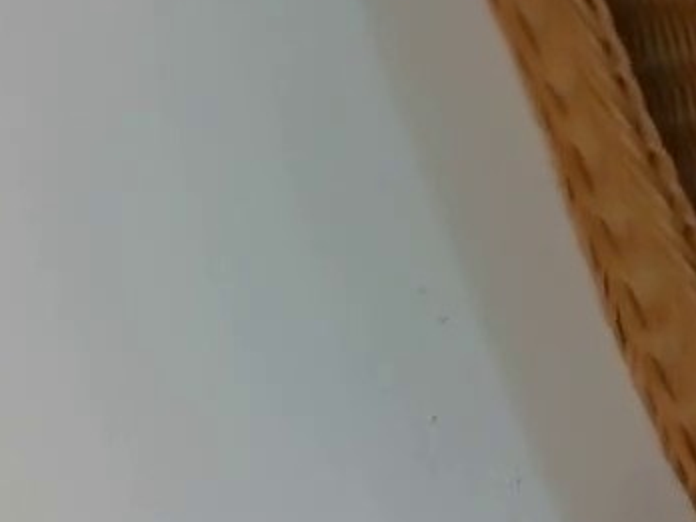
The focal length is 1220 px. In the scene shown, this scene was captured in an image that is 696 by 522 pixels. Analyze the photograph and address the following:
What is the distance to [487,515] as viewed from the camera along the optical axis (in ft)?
1.163

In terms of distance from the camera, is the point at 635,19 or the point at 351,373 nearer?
the point at 351,373

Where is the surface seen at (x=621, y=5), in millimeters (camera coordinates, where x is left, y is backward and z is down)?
(-102, -459, -96)

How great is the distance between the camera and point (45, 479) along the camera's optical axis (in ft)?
1.027

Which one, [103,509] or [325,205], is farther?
[325,205]

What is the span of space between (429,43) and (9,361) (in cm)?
18.3

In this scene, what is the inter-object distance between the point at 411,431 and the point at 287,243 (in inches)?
2.65

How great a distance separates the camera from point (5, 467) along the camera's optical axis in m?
0.311

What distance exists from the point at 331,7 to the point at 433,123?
5.1 cm

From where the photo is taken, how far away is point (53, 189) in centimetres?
34.8

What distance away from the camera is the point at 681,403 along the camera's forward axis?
365 mm

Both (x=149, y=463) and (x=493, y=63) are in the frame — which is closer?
(x=149, y=463)

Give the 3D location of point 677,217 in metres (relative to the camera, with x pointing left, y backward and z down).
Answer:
(-0.093, -0.345, -0.013)

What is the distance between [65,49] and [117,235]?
0.199 feet

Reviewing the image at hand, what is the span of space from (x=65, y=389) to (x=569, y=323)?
162 mm

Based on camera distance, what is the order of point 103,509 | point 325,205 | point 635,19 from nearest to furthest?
point 103,509, point 325,205, point 635,19

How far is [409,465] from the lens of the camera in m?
0.352

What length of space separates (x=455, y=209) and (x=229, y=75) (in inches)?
3.26

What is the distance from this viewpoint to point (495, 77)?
42.7 centimetres

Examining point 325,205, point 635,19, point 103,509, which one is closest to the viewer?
point 103,509

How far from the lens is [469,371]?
0.373 metres

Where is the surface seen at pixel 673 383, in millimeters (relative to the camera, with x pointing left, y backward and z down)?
(-99, -367, 37)

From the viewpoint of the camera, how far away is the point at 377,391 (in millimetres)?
358
